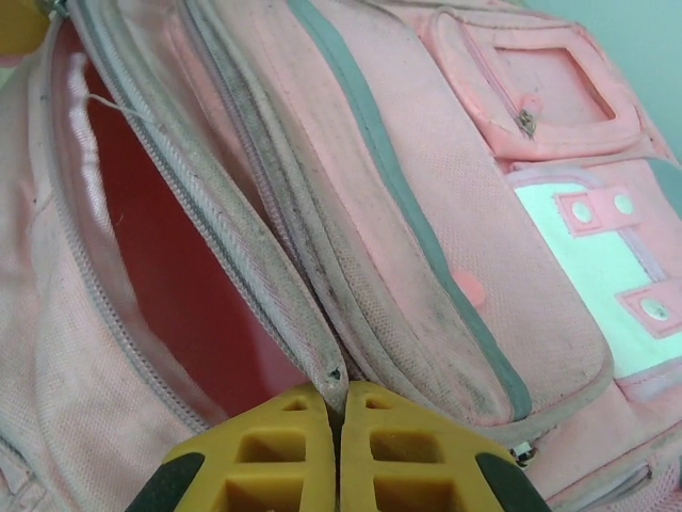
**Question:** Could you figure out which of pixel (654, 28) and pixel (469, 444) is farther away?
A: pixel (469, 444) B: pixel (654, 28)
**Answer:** B: pixel (654, 28)

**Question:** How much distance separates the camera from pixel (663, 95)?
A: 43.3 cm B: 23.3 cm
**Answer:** A: 43.3 cm

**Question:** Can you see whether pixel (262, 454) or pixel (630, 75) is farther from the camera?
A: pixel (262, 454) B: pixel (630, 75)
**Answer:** B: pixel (630, 75)

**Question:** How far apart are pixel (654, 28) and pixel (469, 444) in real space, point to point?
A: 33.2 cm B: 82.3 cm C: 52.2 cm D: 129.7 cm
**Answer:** C: 52.2 cm

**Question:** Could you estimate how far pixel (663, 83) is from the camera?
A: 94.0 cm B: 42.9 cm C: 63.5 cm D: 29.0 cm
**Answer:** B: 42.9 cm

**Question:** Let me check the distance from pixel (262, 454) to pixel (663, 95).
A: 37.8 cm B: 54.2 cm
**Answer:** B: 54.2 cm

